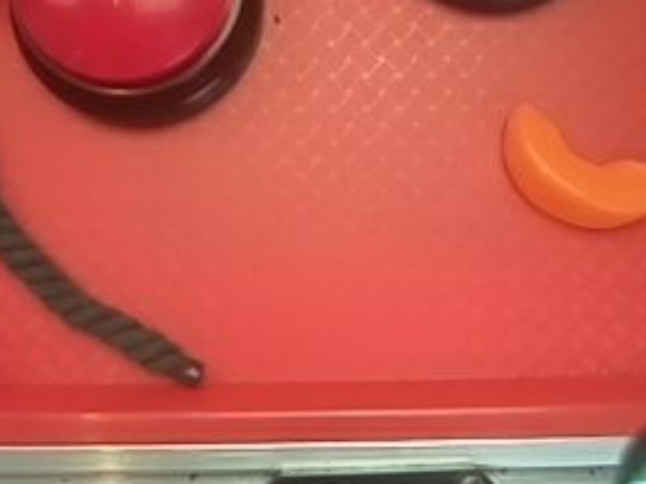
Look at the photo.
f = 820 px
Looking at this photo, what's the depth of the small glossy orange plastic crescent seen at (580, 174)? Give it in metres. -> Looks like 0.280 metres.
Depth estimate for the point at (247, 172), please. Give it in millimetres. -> Somewhere near 290 millimetres.
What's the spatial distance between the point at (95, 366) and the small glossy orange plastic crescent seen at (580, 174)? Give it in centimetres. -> approx 18.1 centimetres
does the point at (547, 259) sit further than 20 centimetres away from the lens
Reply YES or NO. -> YES
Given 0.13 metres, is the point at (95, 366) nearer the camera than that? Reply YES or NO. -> NO
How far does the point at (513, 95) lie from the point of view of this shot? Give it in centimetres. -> It's 29.4 centimetres away.
